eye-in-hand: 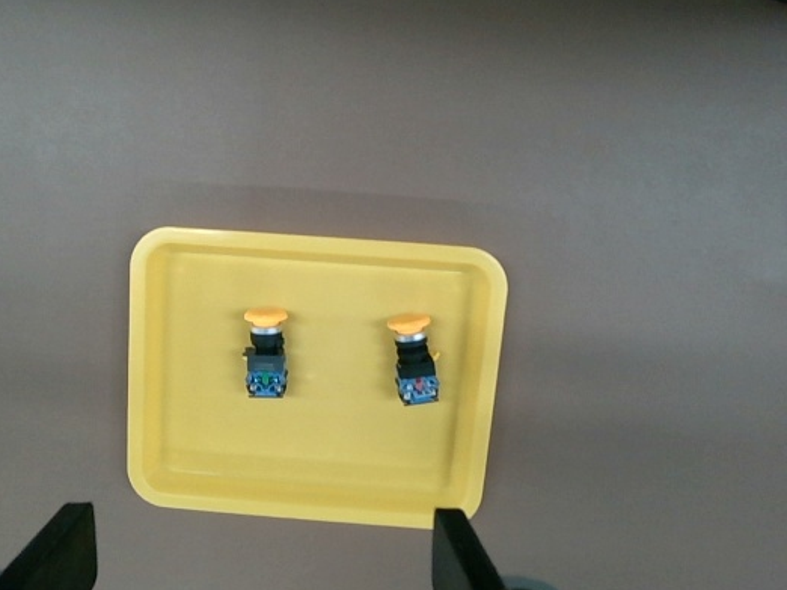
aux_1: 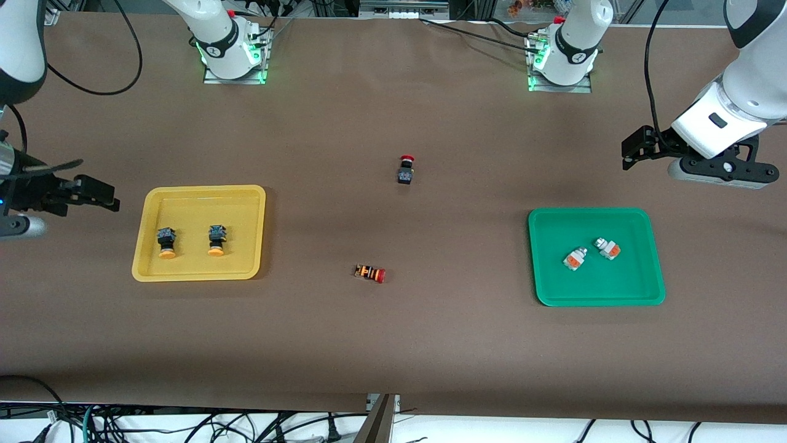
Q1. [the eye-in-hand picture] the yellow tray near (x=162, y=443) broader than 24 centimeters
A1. yep

